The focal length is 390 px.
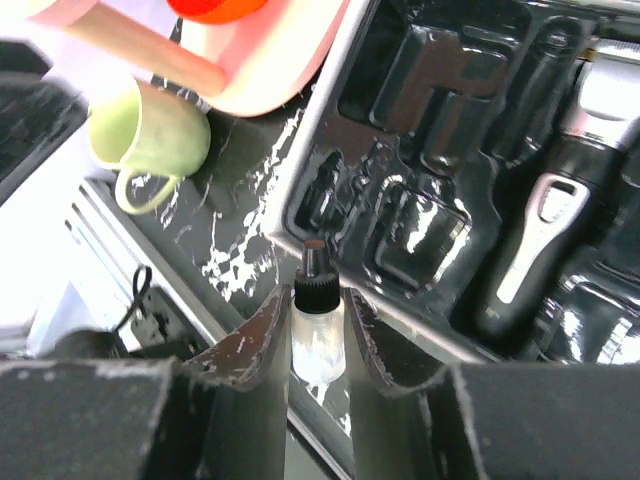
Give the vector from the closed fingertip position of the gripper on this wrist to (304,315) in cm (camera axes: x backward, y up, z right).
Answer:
(1.2, -0.6, -0.5)

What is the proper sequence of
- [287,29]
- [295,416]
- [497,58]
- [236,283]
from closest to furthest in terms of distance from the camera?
[497,58] < [287,29] < [295,416] < [236,283]

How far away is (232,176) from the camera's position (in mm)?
400

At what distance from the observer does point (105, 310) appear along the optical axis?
0.502 meters

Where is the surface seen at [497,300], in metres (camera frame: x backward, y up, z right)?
(-0.232, -0.033, 0.103)

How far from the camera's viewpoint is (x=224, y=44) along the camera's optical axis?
36.6cm

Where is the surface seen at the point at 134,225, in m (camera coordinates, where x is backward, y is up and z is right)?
(-0.486, 0.024, -0.236)

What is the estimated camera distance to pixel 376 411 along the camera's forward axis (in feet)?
0.236

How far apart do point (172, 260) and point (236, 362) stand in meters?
0.400

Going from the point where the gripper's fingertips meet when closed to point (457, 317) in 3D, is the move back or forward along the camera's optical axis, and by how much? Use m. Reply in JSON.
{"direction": "forward", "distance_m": 0.088}

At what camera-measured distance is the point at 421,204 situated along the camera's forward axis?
0.825 ft

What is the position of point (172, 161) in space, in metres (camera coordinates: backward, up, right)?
(-0.386, 0.082, -0.150)

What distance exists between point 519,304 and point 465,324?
33 millimetres

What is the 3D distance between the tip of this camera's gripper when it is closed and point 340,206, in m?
0.136

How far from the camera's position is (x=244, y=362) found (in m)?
0.079

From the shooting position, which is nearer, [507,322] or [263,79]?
[507,322]

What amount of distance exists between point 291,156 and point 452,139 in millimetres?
114

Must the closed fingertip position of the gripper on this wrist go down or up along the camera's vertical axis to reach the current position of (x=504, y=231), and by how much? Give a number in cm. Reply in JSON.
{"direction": "up", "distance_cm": 2.7}

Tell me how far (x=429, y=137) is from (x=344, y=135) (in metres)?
0.060

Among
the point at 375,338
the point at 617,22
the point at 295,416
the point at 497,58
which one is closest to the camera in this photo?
the point at 375,338

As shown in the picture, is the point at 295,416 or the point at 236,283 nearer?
the point at 295,416

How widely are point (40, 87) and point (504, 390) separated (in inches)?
5.02

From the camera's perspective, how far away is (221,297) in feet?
1.334

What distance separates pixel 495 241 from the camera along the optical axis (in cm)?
22.8

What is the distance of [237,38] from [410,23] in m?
0.160

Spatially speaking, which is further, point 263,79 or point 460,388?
point 263,79

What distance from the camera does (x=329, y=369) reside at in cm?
14.7
